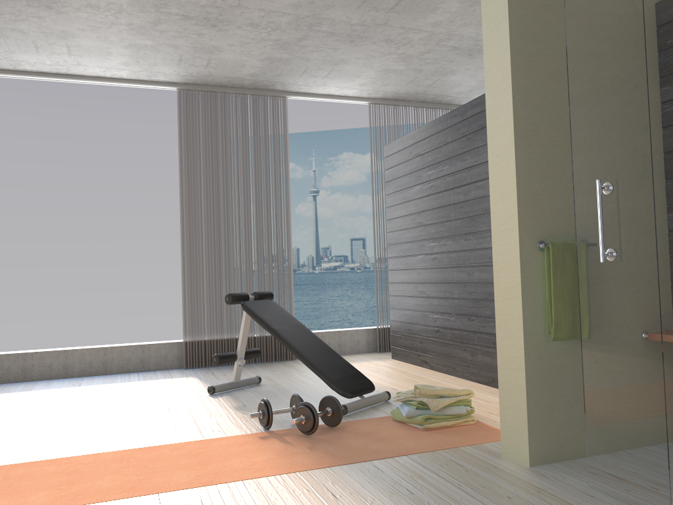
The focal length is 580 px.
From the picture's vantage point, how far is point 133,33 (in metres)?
4.49

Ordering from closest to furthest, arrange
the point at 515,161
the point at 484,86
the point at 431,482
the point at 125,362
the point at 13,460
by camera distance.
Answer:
the point at 431,482 < the point at 515,161 < the point at 13,460 < the point at 125,362 < the point at 484,86

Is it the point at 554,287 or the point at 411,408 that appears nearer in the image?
the point at 554,287

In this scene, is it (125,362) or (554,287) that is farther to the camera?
(125,362)

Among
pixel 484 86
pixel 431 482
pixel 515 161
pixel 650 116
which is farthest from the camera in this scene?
pixel 484 86

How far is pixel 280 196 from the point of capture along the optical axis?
19.7 feet

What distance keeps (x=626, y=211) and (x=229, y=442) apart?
2.18 meters

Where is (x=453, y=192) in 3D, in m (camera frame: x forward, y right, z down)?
(4.68, 0.94, -0.48)

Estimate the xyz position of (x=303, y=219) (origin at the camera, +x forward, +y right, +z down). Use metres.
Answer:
(36.07, -2.05, -2.05)

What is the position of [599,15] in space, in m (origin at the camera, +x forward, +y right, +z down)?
(2.13, 0.96, -0.87)

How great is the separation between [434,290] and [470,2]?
2275 millimetres

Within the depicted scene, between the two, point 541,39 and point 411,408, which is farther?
point 411,408

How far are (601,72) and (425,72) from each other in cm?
363

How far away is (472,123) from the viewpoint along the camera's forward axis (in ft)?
14.5

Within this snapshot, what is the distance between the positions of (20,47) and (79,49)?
1.47 feet

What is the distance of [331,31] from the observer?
4573 millimetres

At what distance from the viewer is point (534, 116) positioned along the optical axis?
2.61 meters

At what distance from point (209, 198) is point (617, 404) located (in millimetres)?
4459

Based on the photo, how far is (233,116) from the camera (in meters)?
5.92

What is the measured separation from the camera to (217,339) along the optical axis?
5.71 meters

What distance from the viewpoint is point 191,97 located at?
5748 mm

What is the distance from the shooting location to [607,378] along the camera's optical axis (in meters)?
2.13

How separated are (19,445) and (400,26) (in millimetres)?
3820
